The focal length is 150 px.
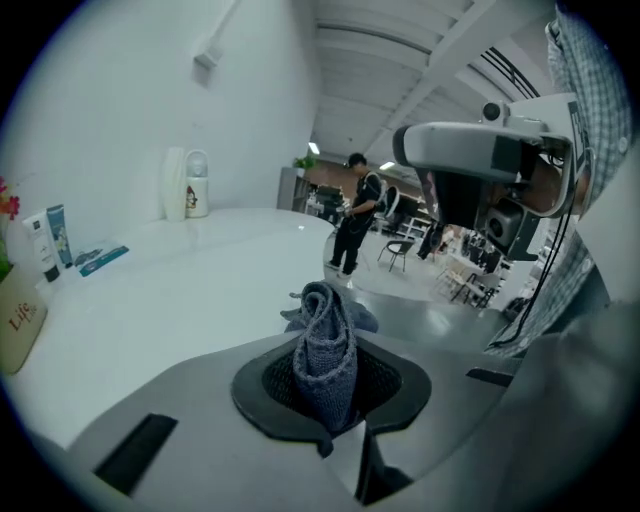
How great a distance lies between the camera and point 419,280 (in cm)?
262.7

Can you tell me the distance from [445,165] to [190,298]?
275 millimetres

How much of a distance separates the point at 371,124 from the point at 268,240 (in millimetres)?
3645

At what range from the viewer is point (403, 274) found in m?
2.715

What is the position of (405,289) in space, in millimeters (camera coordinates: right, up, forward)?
(1319, -542, 2239)

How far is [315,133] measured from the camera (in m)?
3.420

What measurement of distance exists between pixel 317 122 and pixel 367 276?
3559 millimetres

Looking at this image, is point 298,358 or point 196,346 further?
point 196,346

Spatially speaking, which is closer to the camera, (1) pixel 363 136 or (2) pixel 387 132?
(2) pixel 387 132

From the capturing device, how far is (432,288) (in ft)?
7.996

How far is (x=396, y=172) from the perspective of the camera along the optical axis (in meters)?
4.015

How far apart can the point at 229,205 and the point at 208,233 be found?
451mm

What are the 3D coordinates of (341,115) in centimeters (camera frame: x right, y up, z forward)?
(36.4, 285.6, 241.0)

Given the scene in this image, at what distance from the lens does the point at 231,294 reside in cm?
18.2

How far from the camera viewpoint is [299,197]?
1.631 m

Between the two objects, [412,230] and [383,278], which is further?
[412,230]

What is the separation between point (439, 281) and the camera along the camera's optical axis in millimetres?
2780
